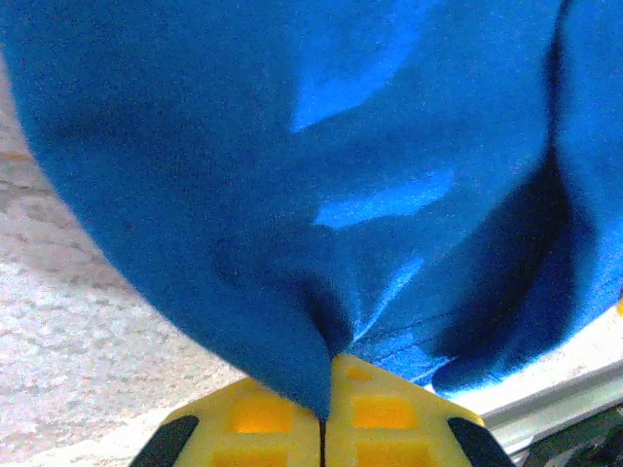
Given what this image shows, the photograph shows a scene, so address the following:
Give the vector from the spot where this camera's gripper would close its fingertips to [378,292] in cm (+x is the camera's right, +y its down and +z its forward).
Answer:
(1.4, -2.1, 0.0)

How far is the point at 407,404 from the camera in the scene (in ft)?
0.22

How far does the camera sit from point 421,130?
0.08m

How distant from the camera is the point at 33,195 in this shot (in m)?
0.06

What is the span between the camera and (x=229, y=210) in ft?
0.23

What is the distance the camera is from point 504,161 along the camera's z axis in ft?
0.29

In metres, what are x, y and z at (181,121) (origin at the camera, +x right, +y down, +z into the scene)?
(-0.021, -0.018, 0.061)

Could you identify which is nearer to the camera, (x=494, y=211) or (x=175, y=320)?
(x=175, y=320)

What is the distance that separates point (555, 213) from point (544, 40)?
0.05 meters

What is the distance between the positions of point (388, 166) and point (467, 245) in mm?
38

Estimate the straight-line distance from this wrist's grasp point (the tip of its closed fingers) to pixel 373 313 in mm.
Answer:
20

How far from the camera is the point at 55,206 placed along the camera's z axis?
6.1cm

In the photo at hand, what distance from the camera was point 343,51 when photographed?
0.06 metres

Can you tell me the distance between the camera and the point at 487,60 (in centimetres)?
7.6

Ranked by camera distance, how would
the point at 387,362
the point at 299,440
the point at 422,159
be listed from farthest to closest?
the point at 387,362
the point at 422,159
the point at 299,440

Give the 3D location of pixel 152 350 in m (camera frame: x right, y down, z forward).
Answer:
(-0.035, 0.025, 0.081)

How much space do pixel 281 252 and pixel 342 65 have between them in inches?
1.45

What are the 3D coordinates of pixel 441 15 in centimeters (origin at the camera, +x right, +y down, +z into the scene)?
(2.2, -3.9, 6.7)

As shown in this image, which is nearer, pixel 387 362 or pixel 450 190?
pixel 450 190

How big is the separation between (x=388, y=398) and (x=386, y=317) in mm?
33

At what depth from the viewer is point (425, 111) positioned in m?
0.08

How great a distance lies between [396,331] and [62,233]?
8.2cm

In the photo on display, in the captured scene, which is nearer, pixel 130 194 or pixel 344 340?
pixel 130 194

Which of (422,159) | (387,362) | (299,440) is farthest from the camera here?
(387,362)

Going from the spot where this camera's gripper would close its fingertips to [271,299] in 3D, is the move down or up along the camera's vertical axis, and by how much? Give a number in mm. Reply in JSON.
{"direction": "up", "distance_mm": 22}

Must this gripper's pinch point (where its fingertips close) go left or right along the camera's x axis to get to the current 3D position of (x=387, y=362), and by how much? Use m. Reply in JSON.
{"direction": "right", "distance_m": 0.019}

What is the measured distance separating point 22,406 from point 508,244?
0.12m
